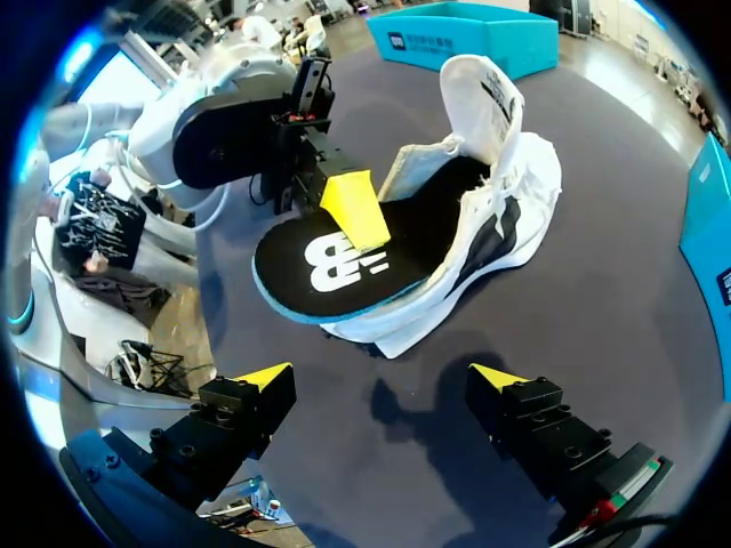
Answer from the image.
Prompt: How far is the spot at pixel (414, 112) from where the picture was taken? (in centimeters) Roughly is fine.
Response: 32cm.

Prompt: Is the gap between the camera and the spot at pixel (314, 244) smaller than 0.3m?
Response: Yep.

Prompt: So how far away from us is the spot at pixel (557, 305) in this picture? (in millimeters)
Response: 182mm.

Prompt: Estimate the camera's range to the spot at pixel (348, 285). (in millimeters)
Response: 116mm.

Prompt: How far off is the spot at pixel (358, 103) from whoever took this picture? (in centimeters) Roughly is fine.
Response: 38cm.

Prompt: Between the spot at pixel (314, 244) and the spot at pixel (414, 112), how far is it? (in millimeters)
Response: 336mm.

